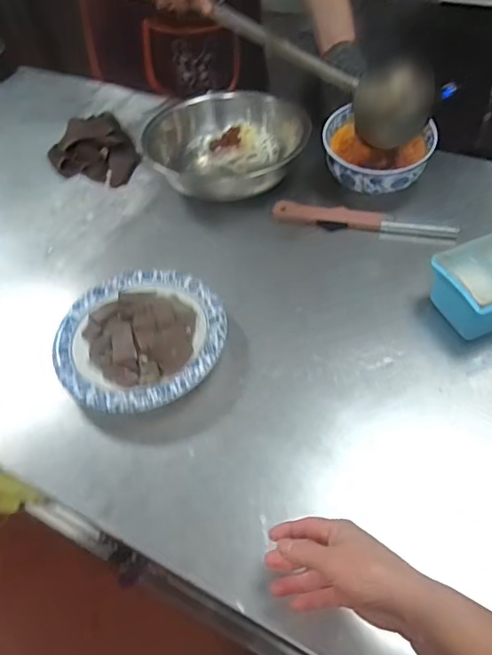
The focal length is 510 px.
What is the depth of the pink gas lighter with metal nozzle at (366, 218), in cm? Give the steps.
Opposite edges: (271, 211), (459, 231)
Actual size ≈ 29.0 cm
Size in pixels = √((459 - 271)² + (231 - 211)²) = 189 px
Depth = focal length · actual size / size in pixels = 510 · 29.0 / 189 = 78.3 cm
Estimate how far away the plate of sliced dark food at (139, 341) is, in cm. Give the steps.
Opposite edges: (54, 338), (226, 338)
Actual size ≈ 22.0 cm
Size in pixels = 226 - 54 = 172 px
Depth = focal length · actual size / size in pixels = 510 · 22.0 / 172 = 65.2 cm
